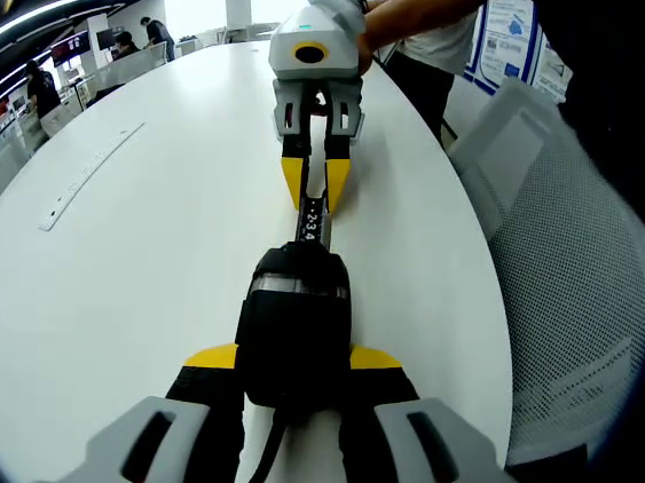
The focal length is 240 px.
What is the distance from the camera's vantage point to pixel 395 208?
0.25 metres

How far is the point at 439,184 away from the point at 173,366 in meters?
0.35

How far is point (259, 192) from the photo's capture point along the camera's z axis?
0.801ft

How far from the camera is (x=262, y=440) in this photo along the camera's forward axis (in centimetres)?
11.3

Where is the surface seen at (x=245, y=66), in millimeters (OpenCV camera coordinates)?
(-247, -590, 629)

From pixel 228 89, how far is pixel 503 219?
61.0cm

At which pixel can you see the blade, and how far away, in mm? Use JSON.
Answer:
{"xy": [313, 219], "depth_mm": 217}

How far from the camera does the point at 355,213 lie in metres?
0.24

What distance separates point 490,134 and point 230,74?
0.69m

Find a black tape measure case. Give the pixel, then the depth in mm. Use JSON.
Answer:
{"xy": [293, 324], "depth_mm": 84}

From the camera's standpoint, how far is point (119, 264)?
0.562 ft

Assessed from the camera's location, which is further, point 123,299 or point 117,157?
point 117,157

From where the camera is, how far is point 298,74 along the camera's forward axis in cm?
18.2

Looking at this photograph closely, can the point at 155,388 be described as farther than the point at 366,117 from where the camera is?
No

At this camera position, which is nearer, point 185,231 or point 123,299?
point 123,299

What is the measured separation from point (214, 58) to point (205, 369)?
121.7cm

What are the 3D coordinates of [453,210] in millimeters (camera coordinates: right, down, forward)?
(159, -37, 261)

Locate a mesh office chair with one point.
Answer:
(569, 290)

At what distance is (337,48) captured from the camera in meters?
0.15

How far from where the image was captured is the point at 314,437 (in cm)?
11.8
